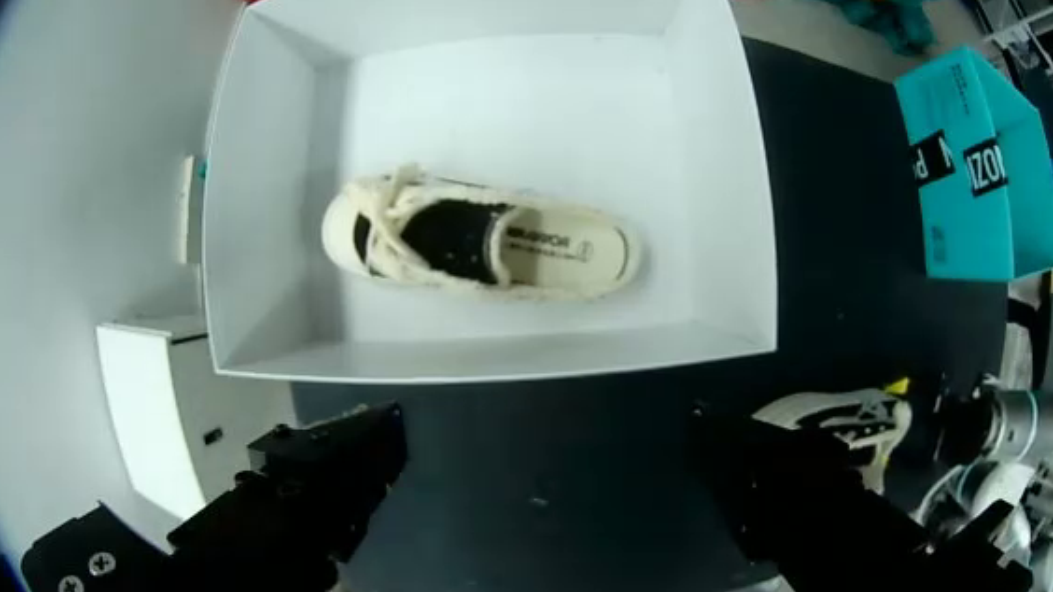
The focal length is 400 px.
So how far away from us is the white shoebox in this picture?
340 mm
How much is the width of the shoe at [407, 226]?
72 mm
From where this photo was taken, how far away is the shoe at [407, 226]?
277 mm
